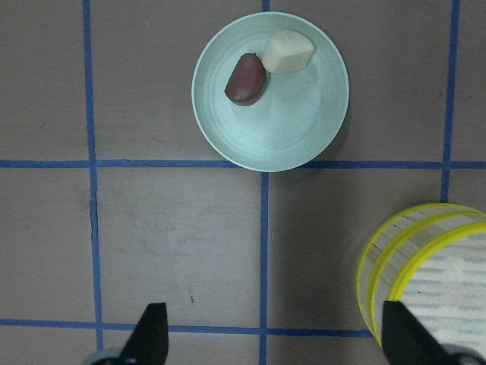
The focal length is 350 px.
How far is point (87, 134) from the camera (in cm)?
48.9
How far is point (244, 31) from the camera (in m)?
0.45
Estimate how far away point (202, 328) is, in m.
0.51
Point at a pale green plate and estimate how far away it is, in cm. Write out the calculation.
Pixel: (277, 133)
Edges: (192, 92), (348, 92)
Size in pixels = 348 − 192 = 156 px
True size ≈ 19.9 cm
Distance = focal length × true size ÷ size in pixels = 350 × 19.9 ÷ 156 = 44.6 cm
